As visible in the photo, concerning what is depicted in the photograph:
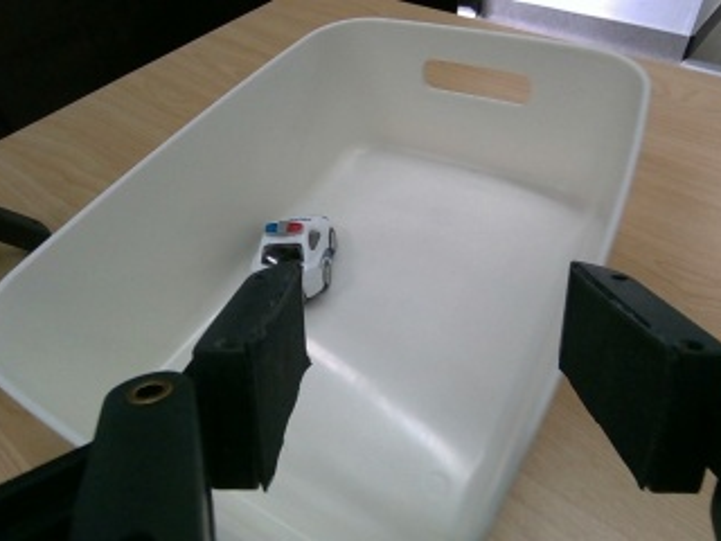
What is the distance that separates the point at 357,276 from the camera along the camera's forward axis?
0.29 m

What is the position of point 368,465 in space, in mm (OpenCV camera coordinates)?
(4, 88, 220)

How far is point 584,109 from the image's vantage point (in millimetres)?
268

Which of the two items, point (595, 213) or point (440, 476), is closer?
point (440, 476)

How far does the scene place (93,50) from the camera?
1.16 m

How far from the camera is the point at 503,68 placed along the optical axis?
280 millimetres

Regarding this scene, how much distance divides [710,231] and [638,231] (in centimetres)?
4.1

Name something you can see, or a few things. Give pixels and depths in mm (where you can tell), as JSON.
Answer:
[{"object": "bin", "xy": [591, 147], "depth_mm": 278}, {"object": "toy police car", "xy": [298, 253]}]

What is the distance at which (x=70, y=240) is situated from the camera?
21.4 centimetres

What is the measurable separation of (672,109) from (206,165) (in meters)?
0.34

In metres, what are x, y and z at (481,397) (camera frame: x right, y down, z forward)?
(0.058, 0.061, 0.232)

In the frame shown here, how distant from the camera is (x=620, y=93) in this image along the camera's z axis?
0.24m

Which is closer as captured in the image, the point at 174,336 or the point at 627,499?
the point at 627,499

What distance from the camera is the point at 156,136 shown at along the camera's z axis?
431mm

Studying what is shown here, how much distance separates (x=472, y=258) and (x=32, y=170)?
372 mm

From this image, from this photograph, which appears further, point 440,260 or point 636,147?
point 440,260

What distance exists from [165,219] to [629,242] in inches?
10.22

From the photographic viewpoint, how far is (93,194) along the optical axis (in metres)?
0.39
